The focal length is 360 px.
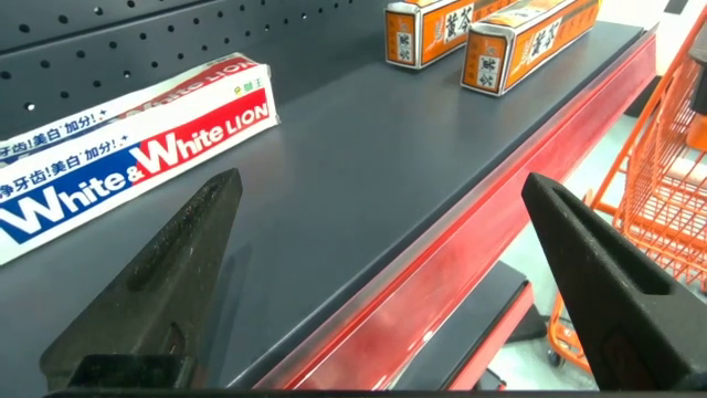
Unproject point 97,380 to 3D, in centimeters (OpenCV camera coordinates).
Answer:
(-4.3, 3.0, 6.1)

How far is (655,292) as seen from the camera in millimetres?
78

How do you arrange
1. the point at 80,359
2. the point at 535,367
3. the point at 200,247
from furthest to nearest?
the point at 535,367 → the point at 200,247 → the point at 80,359

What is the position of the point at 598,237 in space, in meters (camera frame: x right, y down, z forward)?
(0.065, 0.009, 0.094)

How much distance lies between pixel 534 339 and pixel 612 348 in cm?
105.3

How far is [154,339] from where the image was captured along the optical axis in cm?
7.1

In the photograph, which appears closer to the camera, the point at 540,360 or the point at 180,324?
the point at 180,324

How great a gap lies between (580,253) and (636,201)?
33.53 inches

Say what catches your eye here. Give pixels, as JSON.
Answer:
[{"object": "shelf", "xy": [386, 132]}]

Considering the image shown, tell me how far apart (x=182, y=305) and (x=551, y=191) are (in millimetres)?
108

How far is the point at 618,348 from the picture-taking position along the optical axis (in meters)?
0.078

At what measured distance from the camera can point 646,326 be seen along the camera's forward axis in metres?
0.071

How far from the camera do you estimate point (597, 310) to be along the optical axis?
0.085 m

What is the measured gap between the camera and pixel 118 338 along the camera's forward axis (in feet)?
0.219

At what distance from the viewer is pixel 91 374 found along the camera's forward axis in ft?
0.201

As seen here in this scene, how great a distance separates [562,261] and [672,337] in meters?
0.035

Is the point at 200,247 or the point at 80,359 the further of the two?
the point at 200,247

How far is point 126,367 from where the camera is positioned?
6.3 cm
